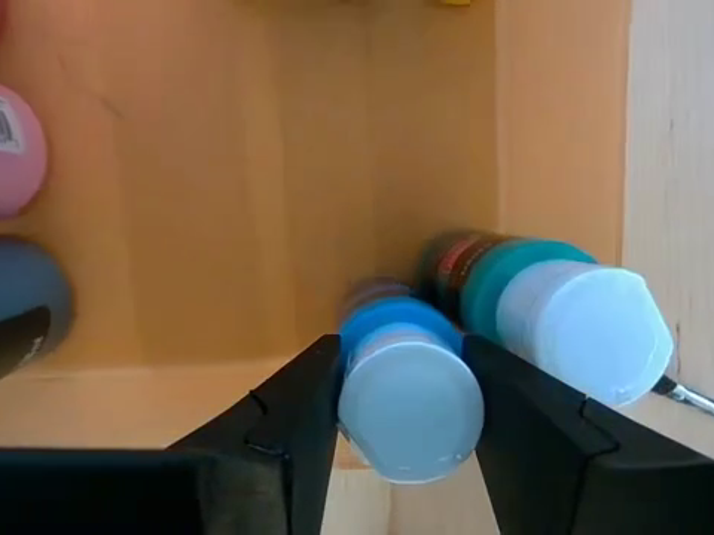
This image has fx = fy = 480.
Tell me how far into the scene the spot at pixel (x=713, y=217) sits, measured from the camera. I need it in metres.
Roughly 0.19 metres from the viewpoint.
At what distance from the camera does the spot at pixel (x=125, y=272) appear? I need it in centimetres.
That's 18 centimetres.
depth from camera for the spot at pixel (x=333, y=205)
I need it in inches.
Maybe 7 inches.
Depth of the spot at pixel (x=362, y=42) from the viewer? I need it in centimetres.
Around 17 centimetres.
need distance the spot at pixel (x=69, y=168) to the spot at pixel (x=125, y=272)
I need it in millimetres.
Somewhere around 42 millimetres.
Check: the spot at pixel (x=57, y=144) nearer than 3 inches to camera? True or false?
False.
